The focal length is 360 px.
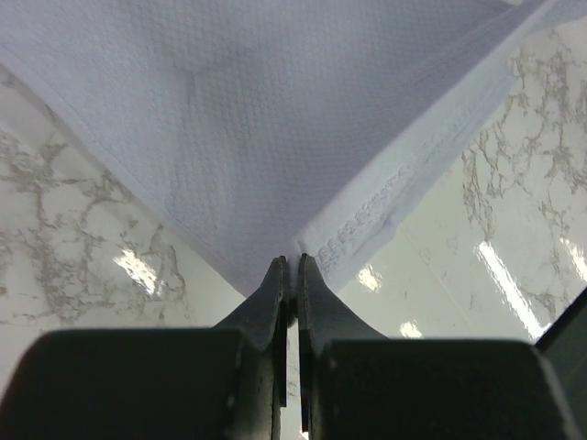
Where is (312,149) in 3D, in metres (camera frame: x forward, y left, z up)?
(0.215, -0.008, 0.043)

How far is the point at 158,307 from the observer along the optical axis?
21.0 centimetres

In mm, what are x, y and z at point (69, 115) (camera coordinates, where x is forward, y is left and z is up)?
(186, 120, 55)

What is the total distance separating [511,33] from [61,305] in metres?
0.330

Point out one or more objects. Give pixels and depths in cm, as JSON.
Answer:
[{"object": "white marble table", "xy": [83, 266], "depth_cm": 19.6}, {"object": "marble-look tabletop", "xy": [83, 247], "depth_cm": 19.6}, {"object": "stitched hem", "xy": [385, 214], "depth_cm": 24.7}, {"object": "lavender-blue towel", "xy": [275, 119], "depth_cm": 21.2}, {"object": "pale lavender towel", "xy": [303, 110], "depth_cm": 21.6}]

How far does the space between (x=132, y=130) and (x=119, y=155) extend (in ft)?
0.050

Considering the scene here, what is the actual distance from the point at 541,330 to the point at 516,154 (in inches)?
6.05

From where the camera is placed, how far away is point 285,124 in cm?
21.3

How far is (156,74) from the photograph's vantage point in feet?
0.637

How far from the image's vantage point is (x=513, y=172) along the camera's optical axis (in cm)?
27.9

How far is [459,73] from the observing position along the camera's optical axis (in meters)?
0.230

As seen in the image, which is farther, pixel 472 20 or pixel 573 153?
pixel 573 153

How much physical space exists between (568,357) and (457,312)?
0.131 meters

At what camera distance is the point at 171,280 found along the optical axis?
0.211 meters

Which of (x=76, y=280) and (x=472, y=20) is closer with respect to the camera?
(x=76, y=280)

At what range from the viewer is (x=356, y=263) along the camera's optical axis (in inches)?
9.49

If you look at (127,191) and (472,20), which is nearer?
(127,191)

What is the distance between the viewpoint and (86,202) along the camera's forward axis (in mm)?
194
